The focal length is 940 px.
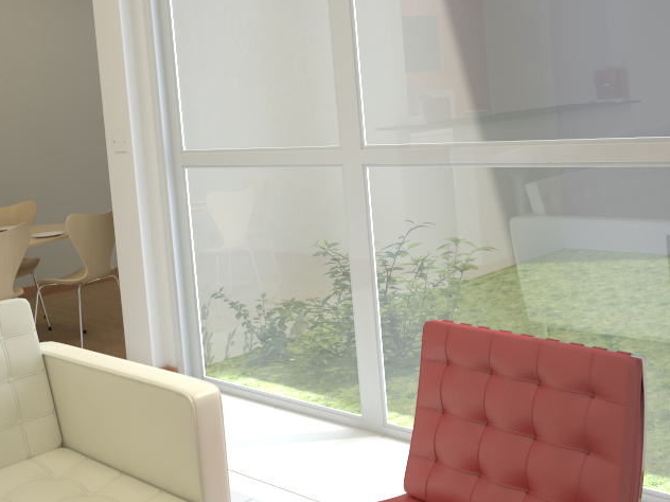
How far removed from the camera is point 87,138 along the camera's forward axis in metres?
8.26

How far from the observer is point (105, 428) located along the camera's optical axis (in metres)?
2.89

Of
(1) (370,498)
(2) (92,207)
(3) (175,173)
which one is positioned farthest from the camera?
(2) (92,207)

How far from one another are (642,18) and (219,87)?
7.34ft

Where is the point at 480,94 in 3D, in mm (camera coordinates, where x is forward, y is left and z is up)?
(3551, -557, 596)

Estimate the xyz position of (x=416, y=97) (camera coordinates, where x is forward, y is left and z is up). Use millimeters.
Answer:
(3771, -329, 621)

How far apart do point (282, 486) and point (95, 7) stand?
278 centimetres

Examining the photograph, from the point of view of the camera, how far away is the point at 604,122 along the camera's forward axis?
10.6 ft

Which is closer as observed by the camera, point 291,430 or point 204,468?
point 204,468

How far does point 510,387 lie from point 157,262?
2955 millimetres

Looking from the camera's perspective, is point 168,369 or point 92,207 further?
point 92,207

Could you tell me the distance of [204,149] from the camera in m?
4.79

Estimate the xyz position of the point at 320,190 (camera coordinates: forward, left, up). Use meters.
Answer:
(4.25, 0.06, 0.28)

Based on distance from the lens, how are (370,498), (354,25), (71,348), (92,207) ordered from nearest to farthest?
(71,348) → (370,498) → (354,25) → (92,207)

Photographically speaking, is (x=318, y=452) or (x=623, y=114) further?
(x=318, y=452)

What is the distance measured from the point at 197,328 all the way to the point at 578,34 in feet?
8.88

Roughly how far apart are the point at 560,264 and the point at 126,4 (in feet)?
9.03

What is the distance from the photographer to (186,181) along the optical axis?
4944mm

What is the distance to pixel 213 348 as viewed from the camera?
5019 mm

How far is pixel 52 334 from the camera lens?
21.8ft

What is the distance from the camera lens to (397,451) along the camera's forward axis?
4.03 m

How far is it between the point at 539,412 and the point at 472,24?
5.36ft

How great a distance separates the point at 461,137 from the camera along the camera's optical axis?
3649 millimetres
